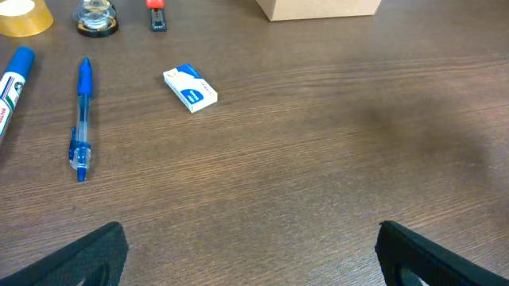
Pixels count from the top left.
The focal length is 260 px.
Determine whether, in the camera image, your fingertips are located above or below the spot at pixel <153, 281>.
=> The fingertips appear above the spot at pixel <153, 281> in the camera image.
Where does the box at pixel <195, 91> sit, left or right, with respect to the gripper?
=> Going by the photo, left.
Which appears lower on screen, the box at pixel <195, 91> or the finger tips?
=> In the image, the finger tips appear lower than the box at pixel <195, 91>.
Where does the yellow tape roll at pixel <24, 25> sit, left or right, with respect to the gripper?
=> Going by the photo, left.
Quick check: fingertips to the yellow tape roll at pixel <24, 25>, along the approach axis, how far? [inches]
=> Close to 9.2 in.
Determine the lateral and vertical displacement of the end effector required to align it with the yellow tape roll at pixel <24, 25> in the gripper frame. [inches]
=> The gripper should go 9.8 in to the left and 2.6 in up.
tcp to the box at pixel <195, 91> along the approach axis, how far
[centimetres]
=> Roughly 17.8 cm ahead of the tips.
